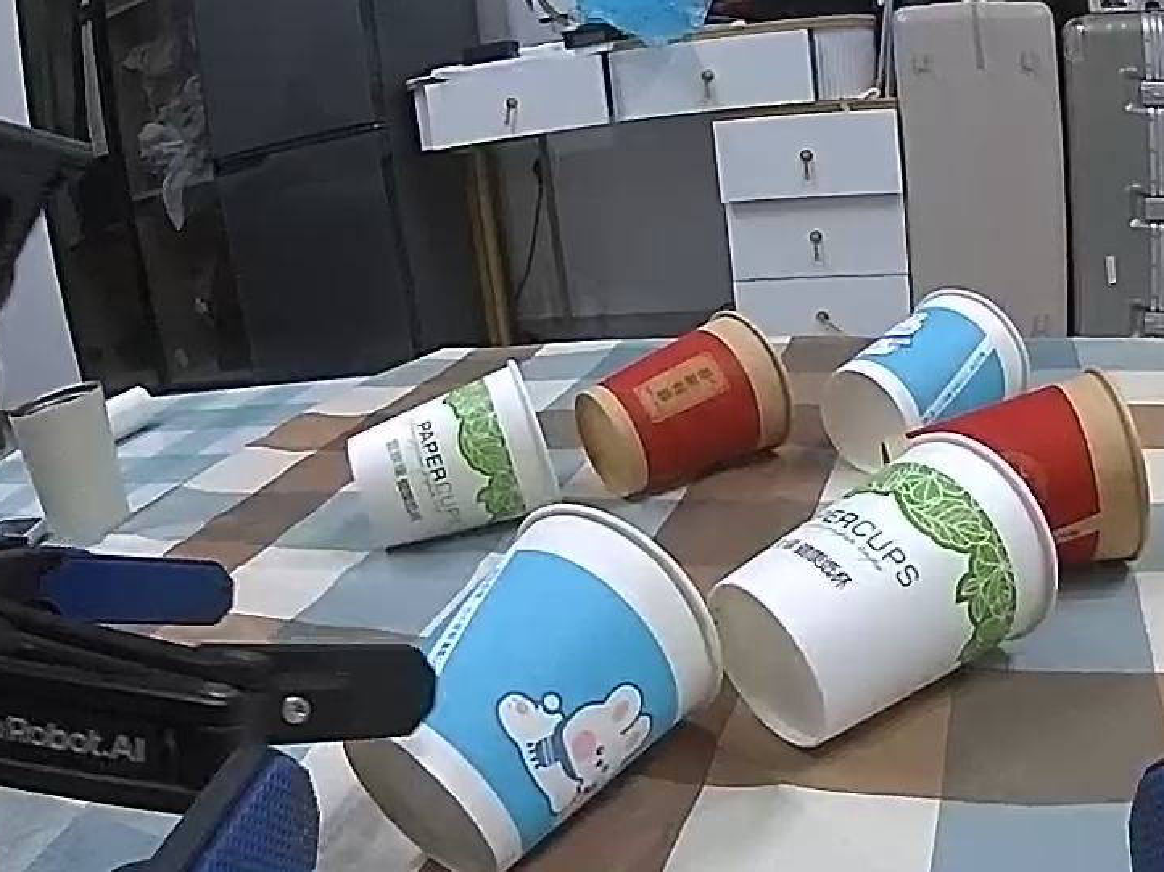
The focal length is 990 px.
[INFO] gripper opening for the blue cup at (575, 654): 6.1 cm
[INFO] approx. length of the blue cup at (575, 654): 10.0 cm
